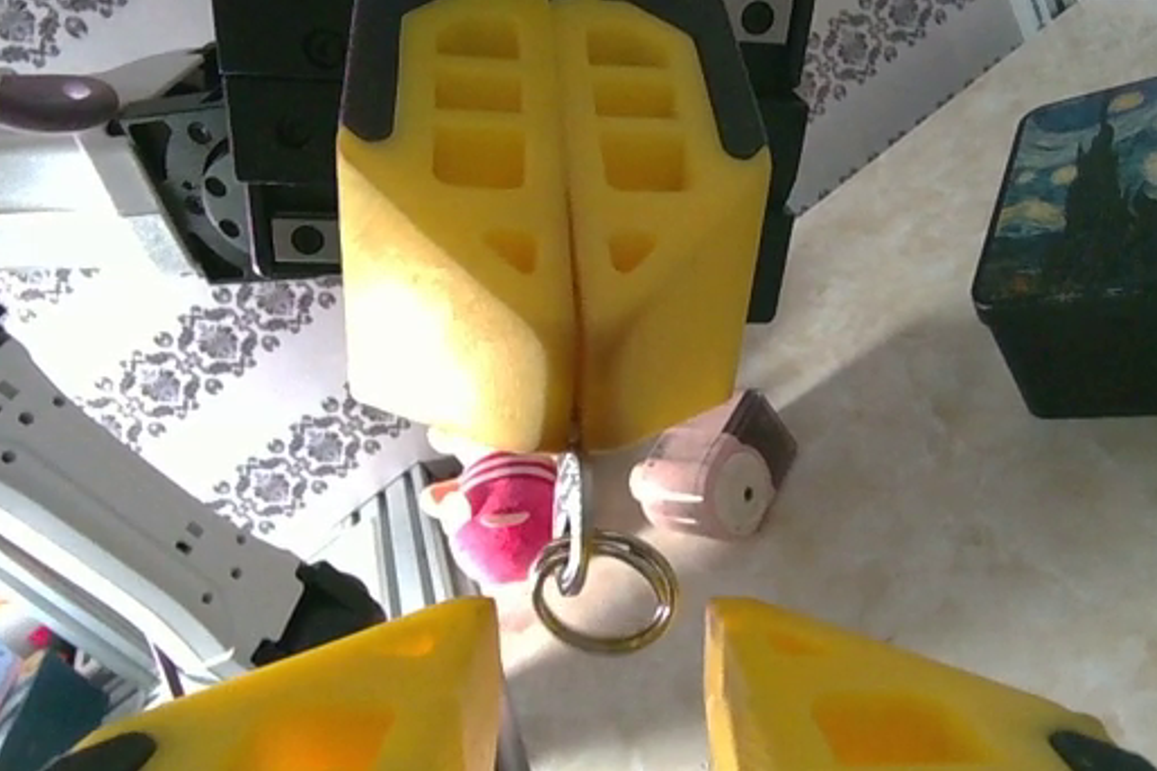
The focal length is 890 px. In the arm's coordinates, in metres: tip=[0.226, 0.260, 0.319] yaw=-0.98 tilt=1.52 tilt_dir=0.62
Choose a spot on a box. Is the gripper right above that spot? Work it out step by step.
Box: pixel (1155, 195)
Spot straight below the gripper: below the picture
Offset right in the picture ~ 0.185 m
Offset up in the picture ~ 0.329 m
Picture right, in the arm's axes = (cos(yaw), sin(yaw)) = (cos(-0.98), sin(-0.98)) = (0.557, -0.830)
Picture up, in the arm's axes = (-sin(yaw), cos(yaw)) = (0.830, 0.557)
Move = offset right * picture right + offset up * picture up = 0.185 * (0.557, -0.830) + 0.329 * (0.830, 0.557) = (0.376, 0.030) m
Goal = tip + move = (0.226, 0.260) + (0.376, 0.030) = (0.602, 0.290) m
Distance to move = sqrt(0.376**2 + 0.030**2) = 0.377 m
Lined up (within 0.02 m)? 0.377 >= 0.02, so no
